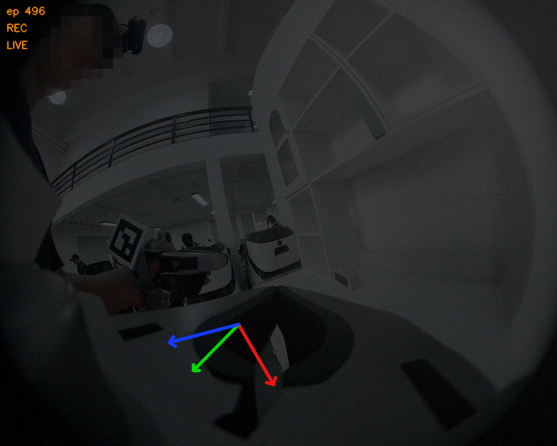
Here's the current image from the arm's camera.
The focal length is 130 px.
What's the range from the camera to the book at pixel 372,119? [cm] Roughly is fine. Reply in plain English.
The book at pixel 372,119 has a depth from the camera of 27 cm.
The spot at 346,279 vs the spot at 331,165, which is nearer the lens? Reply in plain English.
Of the spot at 346,279 and the spot at 331,165, nearest the camera position is the spot at 346,279.
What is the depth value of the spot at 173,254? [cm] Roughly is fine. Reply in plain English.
The spot at 173,254 has a depth from the camera of 16 cm.
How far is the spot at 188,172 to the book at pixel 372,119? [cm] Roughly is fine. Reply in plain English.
Going straight from the spot at 188,172 to the book at pixel 372,119 covers 294 cm.
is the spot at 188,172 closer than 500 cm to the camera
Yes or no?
yes
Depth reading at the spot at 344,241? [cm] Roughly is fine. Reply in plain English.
The distance between the camera and the spot at 344,241 comes out to 66 cm.
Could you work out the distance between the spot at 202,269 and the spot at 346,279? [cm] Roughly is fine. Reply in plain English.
The 3D distance between the spot at 202,269 and the spot at 346,279 comes to 54 cm.
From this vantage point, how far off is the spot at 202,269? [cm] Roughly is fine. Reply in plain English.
In this image, the depth of the spot at 202,269 is roughly 17 cm.
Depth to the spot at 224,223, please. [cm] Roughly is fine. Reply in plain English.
The range from the camera to the spot at 224,223 is 186 cm.
